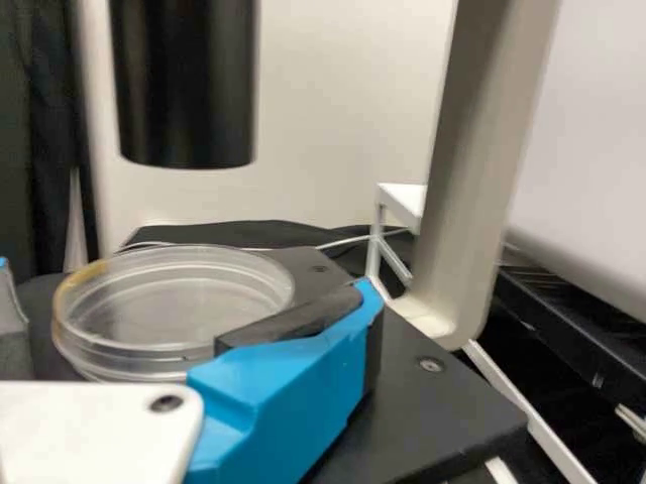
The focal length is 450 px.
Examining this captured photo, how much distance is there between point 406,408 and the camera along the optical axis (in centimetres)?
15.3

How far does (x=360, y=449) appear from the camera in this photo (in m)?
0.136

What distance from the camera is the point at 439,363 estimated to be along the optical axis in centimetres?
17.7

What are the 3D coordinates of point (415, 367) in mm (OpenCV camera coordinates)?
(36, 49, 173)

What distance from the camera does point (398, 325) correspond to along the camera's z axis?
199 mm

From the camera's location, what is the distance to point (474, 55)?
0.191 m

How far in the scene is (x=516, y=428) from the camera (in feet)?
0.494

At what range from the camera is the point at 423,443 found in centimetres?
14.1

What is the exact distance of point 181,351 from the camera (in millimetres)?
150

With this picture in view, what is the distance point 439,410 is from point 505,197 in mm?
99

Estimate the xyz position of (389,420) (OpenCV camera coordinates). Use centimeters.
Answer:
(2.2, 5.9, 14.7)

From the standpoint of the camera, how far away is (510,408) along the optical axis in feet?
0.516

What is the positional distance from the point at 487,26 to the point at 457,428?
153 millimetres

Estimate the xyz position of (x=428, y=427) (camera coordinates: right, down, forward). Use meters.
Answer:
(0.035, 0.061, 0.146)
